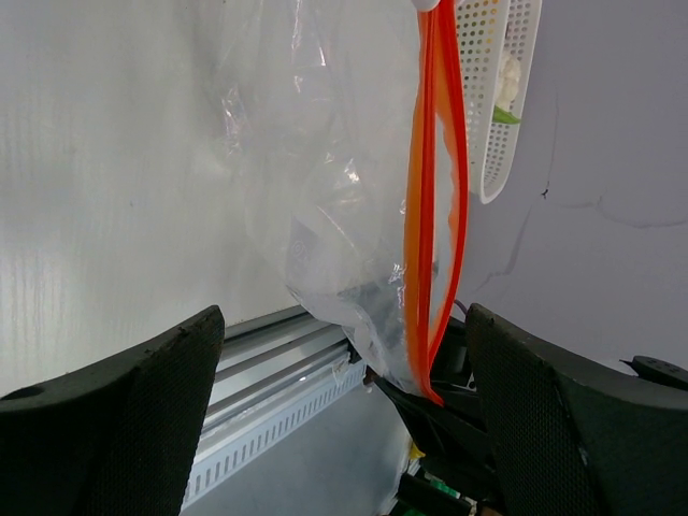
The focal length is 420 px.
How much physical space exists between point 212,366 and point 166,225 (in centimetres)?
16.8

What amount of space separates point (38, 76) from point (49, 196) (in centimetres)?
5.5

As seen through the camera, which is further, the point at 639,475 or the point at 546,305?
the point at 546,305

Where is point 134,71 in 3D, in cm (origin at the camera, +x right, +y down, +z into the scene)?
(-11.7, -10.5, 22.9)

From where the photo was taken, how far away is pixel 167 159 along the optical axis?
260 mm

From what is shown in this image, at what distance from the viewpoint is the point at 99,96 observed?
0.217 m

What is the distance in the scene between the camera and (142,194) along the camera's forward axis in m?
0.252

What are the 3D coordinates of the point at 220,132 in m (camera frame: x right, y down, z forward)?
(-0.088, -0.090, 0.292)

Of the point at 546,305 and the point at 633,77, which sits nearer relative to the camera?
the point at 633,77

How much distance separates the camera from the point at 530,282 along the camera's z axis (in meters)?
0.829

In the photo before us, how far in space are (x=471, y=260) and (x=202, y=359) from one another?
0.813m

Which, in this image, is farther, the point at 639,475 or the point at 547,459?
the point at 547,459

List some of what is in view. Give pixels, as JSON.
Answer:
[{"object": "white mesh basket", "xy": [489, 129]}, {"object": "clear crinkly zip-top bag", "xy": [323, 182]}]

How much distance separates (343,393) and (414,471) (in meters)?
0.688

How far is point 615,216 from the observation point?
0.743 m

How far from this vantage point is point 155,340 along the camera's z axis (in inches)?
4.26

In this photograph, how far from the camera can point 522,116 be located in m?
0.793

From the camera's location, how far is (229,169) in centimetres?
30.7
